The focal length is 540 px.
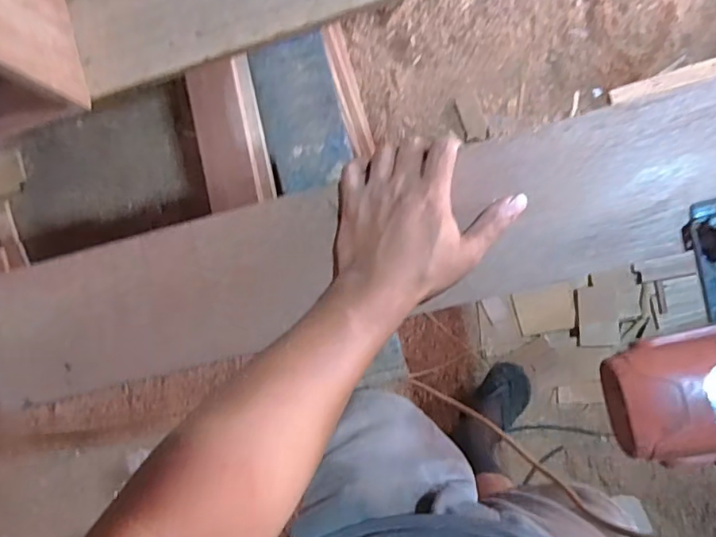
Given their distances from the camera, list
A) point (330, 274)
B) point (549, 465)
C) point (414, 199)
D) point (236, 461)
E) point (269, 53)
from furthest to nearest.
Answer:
point (549, 465) → point (269, 53) → point (330, 274) → point (414, 199) → point (236, 461)

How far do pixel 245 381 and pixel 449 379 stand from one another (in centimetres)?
98.9

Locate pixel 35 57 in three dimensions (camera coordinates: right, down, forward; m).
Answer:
(-0.285, -0.185, 0.499)

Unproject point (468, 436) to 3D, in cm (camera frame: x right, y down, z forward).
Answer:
(25.9, 39.3, 121.2)

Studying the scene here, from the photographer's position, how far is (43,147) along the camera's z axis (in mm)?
1399

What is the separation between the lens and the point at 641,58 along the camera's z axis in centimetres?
118.4

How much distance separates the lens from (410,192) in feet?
1.430

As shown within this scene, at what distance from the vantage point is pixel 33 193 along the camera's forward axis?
138.3 centimetres

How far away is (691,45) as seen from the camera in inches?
46.03

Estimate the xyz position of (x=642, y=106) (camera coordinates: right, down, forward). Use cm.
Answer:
(23.3, -13.1, 44.0)

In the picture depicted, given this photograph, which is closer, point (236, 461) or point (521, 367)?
point (236, 461)

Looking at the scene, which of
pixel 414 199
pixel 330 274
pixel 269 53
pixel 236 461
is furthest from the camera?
pixel 269 53

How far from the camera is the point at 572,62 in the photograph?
120.2 centimetres

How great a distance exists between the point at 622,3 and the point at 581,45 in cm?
11.2

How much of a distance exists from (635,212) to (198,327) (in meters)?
0.394

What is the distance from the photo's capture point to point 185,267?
50.2 centimetres

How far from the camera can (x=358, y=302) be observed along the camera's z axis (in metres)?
0.401

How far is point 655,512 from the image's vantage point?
1.151 meters

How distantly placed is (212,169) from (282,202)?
0.739 m

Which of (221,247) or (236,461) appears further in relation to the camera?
(221,247)

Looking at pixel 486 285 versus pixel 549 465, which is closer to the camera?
pixel 486 285

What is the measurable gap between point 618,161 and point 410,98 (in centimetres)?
89.2

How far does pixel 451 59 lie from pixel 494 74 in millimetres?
106
